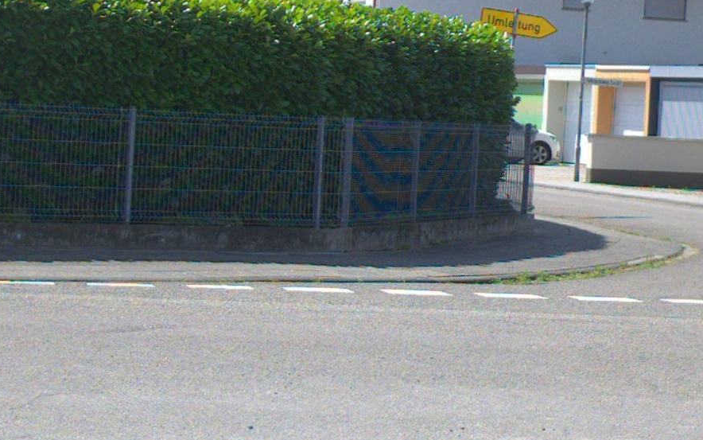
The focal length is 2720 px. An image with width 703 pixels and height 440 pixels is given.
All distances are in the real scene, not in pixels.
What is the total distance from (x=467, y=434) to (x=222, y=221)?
13.4 meters

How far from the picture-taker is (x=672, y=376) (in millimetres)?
14806

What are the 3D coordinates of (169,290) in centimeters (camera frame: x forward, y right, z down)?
(1968, -131, 51)

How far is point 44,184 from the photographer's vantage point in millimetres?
24263

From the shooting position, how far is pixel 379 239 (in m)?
26.4

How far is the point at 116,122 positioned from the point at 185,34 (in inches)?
43.5

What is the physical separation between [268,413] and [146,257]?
11029 mm

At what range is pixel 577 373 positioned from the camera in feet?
47.9

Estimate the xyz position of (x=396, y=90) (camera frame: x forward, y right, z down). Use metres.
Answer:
(27.54, 0.45, -1.30)

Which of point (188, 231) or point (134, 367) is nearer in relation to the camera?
point (134, 367)

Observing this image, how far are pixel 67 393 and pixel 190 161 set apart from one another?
12.5 metres

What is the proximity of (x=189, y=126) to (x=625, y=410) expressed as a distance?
481 inches

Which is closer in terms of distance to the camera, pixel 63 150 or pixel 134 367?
pixel 134 367

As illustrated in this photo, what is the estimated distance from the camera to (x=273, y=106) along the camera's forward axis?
25735mm

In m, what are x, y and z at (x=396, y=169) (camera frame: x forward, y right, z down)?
(27.60, 0.45, -0.51)

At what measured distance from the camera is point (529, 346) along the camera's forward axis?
51.4 feet

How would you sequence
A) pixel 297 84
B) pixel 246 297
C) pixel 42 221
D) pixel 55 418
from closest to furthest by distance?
pixel 55 418
pixel 246 297
pixel 42 221
pixel 297 84

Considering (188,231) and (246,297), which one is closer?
(246,297)

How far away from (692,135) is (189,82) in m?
33.9

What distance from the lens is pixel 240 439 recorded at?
38.2 feet

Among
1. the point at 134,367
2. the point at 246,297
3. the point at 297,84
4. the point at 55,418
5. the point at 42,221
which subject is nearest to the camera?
the point at 55,418

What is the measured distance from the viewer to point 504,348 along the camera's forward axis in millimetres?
15500

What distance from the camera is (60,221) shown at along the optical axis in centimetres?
2415
